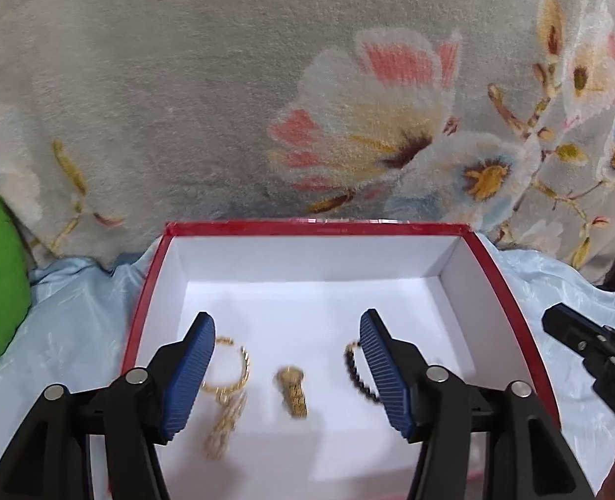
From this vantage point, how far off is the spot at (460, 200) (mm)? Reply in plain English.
The spot at (460, 200) is at a depth of 342 millimetres.

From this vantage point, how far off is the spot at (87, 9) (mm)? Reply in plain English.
The camera sees the spot at (87, 9) at a depth of 137 millimetres.

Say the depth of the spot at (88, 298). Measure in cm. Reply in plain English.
Looking through the camera, the spot at (88, 298) is about 28.9 centimetres away.

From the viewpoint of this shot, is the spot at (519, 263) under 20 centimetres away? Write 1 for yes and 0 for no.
0

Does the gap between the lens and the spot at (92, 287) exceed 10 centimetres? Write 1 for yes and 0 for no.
1

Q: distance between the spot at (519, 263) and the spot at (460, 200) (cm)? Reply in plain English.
The distance from the spot at (519, 263) to the spot at (460, 200) is 19.1 centimetres.

